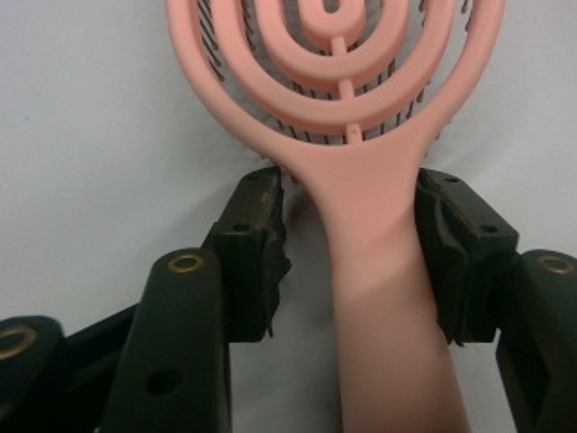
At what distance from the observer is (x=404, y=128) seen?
0.083 metres

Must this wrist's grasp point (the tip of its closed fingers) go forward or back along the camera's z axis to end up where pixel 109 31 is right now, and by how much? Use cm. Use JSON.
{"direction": "forward", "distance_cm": 1.9}

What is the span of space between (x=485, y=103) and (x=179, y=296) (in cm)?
10.3

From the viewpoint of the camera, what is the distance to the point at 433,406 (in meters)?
0.068

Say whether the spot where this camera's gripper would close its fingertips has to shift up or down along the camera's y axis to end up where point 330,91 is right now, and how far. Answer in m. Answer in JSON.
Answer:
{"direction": "up", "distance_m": 0.031}

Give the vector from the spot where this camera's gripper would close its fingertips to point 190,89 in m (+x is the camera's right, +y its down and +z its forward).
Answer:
(-0.049, -0.041, 0.012)

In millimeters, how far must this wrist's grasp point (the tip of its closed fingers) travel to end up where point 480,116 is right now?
50

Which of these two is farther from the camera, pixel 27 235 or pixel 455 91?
pixel 27 235

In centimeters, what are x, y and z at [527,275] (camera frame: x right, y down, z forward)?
(4.1, 1.0, 6.4)

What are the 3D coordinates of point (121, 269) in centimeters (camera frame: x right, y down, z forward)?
(-4.5, 1.5, 11.1)

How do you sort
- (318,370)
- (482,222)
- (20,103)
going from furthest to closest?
(20,103) > (318,370) > (482,222)

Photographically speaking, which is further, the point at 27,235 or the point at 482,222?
the point at 27,235

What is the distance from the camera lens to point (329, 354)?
0.338 feet

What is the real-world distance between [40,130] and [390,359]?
118mm

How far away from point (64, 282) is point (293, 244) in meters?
0.063

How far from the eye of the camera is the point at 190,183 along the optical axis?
115 mm

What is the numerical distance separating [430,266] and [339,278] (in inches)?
0.75

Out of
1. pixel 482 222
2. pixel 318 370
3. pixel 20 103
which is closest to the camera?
pixel 482 222

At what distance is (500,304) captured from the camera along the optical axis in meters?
0.070

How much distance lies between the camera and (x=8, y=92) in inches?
4.97

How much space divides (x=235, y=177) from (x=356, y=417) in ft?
0.231

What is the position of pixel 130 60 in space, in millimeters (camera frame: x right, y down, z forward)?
(-49, -48, 126)

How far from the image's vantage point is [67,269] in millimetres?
113

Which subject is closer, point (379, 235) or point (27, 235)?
point (379, 235)

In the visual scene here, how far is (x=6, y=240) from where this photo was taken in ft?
0.380

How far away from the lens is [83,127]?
0.400 ft

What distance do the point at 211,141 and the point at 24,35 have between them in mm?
71
